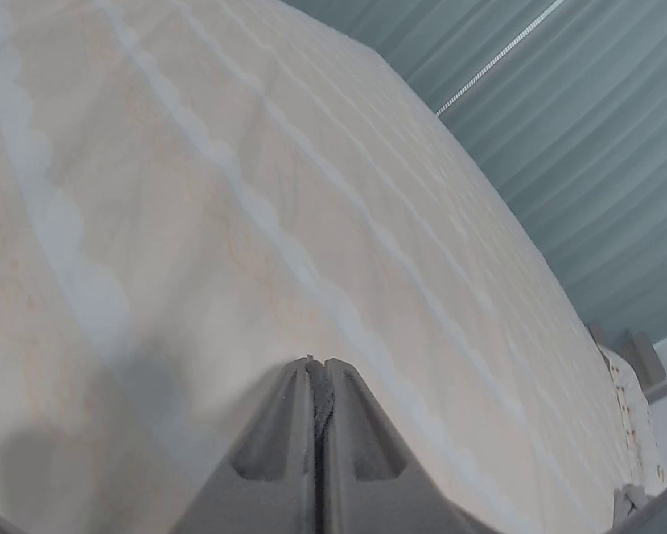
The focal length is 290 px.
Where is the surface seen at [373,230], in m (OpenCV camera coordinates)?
(0.025, -0.023, 0.184)

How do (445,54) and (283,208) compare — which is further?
(445,54)

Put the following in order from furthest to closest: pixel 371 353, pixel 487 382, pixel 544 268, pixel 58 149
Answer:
pixel 544 268 > pixel 487 382 > pixel 371 353 > pixel 58 149

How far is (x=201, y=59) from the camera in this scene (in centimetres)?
15.0

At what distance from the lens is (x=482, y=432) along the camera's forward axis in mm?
160

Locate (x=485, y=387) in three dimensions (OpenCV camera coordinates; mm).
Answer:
(102, 84, 186)

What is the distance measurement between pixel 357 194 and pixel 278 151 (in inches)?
2.47

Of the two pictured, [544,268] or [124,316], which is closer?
[124,316]

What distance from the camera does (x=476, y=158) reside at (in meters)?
1.14

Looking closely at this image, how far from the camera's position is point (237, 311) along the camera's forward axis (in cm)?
9.7

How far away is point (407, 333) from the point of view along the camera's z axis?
0.513 feet

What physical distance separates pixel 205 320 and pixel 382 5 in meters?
1.45

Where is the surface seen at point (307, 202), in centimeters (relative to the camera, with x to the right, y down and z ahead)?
(-1.4, -3.4, 15.2)

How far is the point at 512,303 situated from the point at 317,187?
29.1cm

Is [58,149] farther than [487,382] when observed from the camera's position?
No

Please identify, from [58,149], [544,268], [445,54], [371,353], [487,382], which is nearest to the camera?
[58,149]

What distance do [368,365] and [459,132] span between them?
1272 mm

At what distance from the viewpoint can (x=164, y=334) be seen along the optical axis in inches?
3.04

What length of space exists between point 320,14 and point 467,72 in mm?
748

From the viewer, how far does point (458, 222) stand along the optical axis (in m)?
0.33

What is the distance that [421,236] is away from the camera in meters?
0.23

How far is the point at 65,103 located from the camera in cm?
7.6

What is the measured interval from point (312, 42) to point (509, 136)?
1041mm
